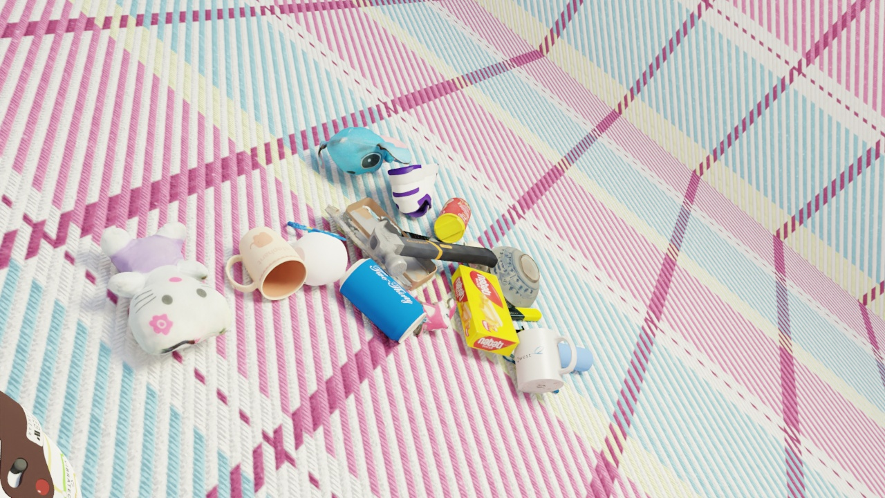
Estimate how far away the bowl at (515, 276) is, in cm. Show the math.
Opposite edges: (515, 248), (515, 306)
Real size ≈ 12.6 cm
Size in pixels = 306 - 248 = 58 px
Focal length ≈ 630 px
Depth = focal length × real size / size in pixels = 630 × 12.6 / 58 = 136.9 cm
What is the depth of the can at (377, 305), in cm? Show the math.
Opposite edges: (348, 269), (418, 333)
Real size ≈ 16.4 cm
Size in pixels = √((418 - 348)² + (333 - 269)²) = 95 px
Depth = focal length × real size / size in pixels = 630 × 16.4 / 95 = 108.8 cm
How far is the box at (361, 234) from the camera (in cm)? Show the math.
Opposite edges: (329, 204), (414, 289)
Real size ≈ 22.9 cm
Size in pixels = √((414 - 329)² + (289 - 204)²) = 120 px
Depth = focal length × real size / size in pixels = 630 × 22.9 / 120 = 120.2 cm
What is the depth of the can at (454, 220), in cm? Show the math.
Opposite edges: (465, 200), (441, 241)
Real size ≈ 10.5 cm
Size in pixels = √((465 - 441)² + (241 - 200)²) = 48 px
Depth = focal length × real size / size in pixels = 630 × 10.5 / 48 = 137.8 cm
